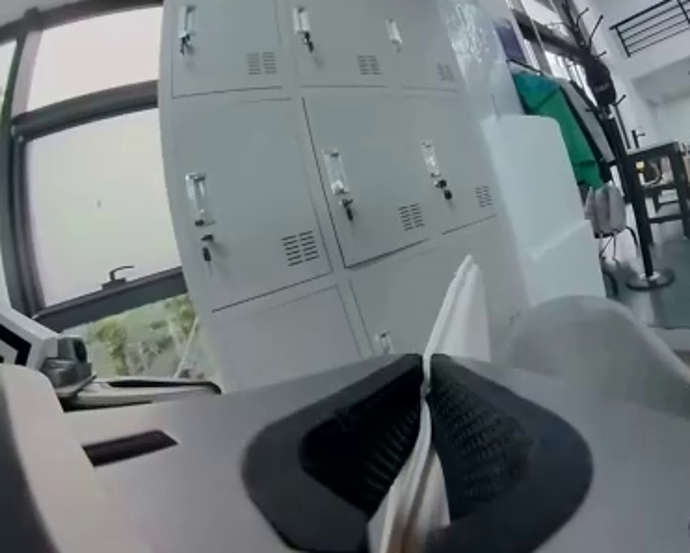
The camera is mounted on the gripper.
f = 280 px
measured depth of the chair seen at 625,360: 35 centimetres
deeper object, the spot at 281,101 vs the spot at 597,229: the spot at 597,229
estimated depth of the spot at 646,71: 235 centimetres
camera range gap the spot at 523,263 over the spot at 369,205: 17 centimetres
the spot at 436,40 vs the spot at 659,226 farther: the spot at 659,226
